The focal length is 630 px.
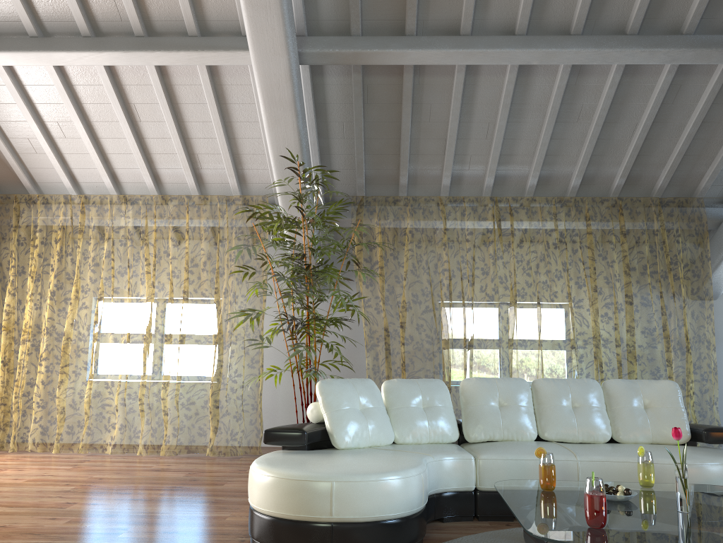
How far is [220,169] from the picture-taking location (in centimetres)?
625

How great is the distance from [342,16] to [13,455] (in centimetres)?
494

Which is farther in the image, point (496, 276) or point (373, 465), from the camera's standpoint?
point (496, 276)

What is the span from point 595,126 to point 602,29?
0.95 m

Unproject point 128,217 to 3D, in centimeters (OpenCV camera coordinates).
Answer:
(-501, -116, 1346)

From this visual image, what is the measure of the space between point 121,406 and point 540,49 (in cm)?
1200

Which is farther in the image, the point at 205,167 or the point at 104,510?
the point at 205,167

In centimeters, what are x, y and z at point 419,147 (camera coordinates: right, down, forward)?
(55, -118, 594)

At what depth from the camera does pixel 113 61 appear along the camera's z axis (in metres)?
4.93

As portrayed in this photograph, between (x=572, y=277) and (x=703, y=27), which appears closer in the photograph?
(x=703, y=27)

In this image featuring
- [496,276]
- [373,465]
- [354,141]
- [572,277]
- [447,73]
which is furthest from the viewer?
[572,277]

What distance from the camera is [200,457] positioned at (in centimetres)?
590

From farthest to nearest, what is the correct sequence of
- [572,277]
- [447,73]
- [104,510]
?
1. [572,277]
2. [447,73]
3. [104,510]

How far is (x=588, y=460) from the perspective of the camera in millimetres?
3572

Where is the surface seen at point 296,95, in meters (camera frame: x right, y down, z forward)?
(-0.49, -1.34, 4.78)

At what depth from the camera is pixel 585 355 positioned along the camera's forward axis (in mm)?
11151

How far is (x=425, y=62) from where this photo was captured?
4.86m

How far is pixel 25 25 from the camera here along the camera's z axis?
4906 mm

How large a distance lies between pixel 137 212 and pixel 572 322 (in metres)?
10.7

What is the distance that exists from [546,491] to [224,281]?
1021 centimetres

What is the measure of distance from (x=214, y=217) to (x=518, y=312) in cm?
680

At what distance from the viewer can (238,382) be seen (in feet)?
42.6

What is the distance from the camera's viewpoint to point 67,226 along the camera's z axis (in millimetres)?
14819
